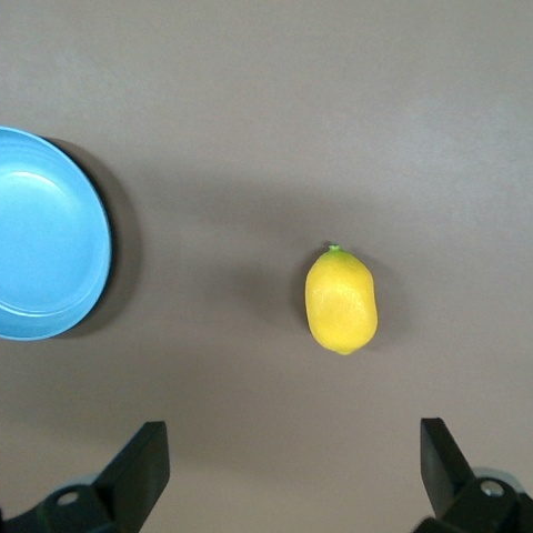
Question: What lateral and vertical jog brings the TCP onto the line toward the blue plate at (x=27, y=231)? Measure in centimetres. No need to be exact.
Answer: Approximately 27 centimetres left and 7 centimetres up.

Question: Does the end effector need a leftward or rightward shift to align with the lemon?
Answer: Looks like right.

